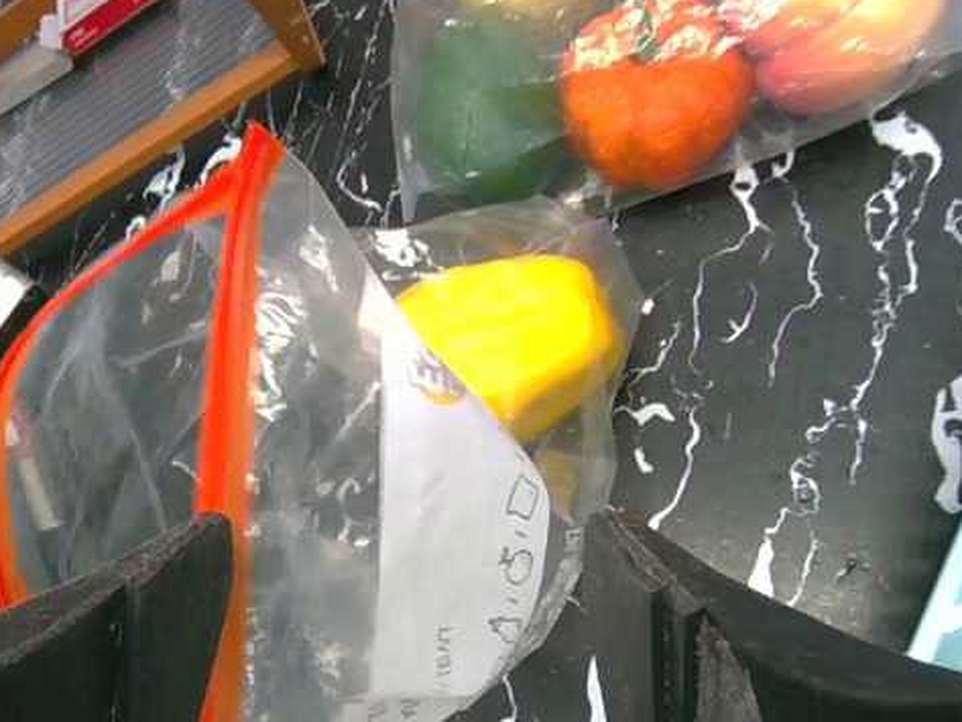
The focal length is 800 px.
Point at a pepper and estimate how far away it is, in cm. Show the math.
Position in the image: (523, 328)
Opposite edges: (474, 264), (581, 401)
Span in pixels = √((581 - 474)² + (401 - 264)²) = 174 px
Physical span ≈ 6.5 cm
Depth = focal length × physical span / span in pixels = 800 × 6.5 / 174 = 29.9 cm
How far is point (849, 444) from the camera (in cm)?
29.8
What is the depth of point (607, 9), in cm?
32.8
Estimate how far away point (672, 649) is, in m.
0.104
